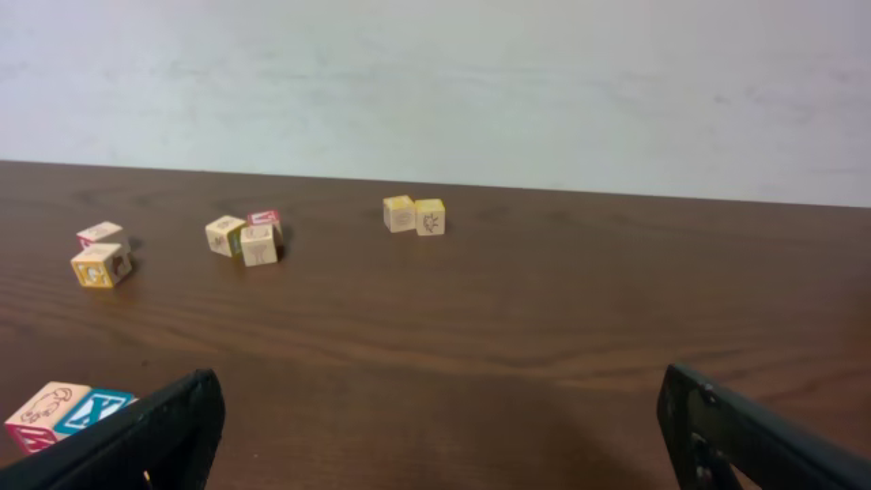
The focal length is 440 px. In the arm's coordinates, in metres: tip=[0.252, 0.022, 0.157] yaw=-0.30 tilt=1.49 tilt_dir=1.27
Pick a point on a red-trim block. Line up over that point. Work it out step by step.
Red-trim block: at (40, 411)
Where the gripper would land: below the image
Error right in the image ≈ -0.226 m
Error up in the image ≈ 0.106 m
Image right, in the arm's axes = (cos(yaw), sin(yaw)) = (cos(-0.30), sin(-0.30)) = (0.955, -0.296)
Image up, in the arm's axes = (-sin(yaw), cos(yaw)) = (0.296, 0.955)
Move = error right * image right + error up * image up = -0.226 * (0.955, -0.296) + 0.106 * (0.296, 0.955) = (-0.184, 0.168) m
Goal = tip + move = (0.252, 0.022) + (-0.184, 0.168) = (0.068, 0.190) m
Distance to move = sqrt((-0.184)^2 + 0.168^2) = 0.249 m
Lined up to begin with (within 0.02 m)? 0.249 >= 0.02, so no
